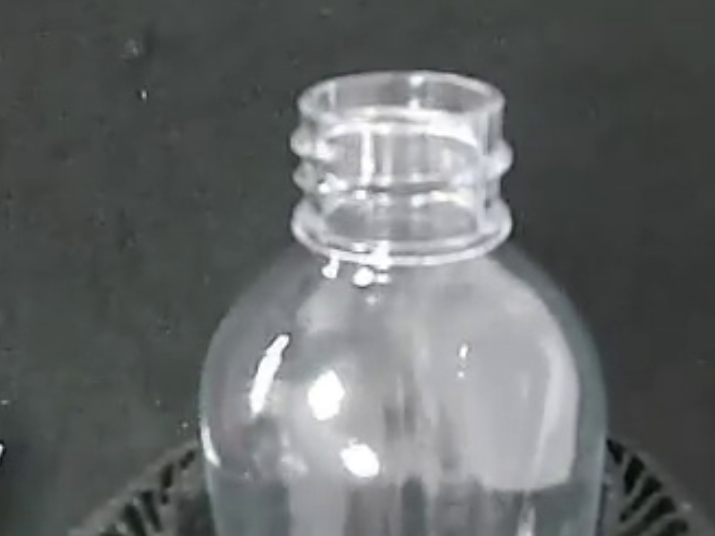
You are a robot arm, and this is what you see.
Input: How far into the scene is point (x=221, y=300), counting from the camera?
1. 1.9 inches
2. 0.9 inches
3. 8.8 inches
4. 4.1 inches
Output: 3
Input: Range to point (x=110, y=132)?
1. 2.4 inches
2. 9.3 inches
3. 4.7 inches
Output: 2
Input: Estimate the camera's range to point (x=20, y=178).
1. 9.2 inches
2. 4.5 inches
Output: 1
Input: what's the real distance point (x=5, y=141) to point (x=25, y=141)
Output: 0.2 inches
